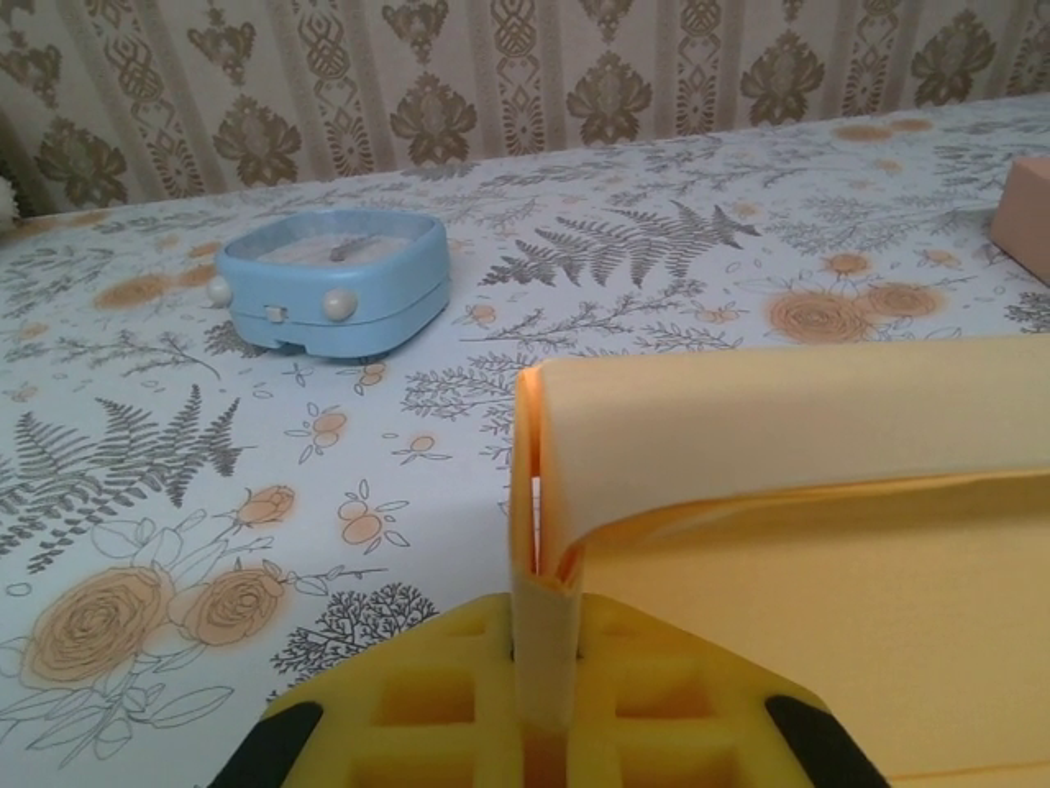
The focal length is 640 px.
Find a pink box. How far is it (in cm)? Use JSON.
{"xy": [1022, 217], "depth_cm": 29.6}
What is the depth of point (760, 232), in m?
0.354
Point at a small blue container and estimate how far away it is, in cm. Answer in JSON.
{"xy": [333, 283], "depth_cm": 25.1}
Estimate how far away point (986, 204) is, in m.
0.356
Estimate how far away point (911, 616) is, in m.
0.110
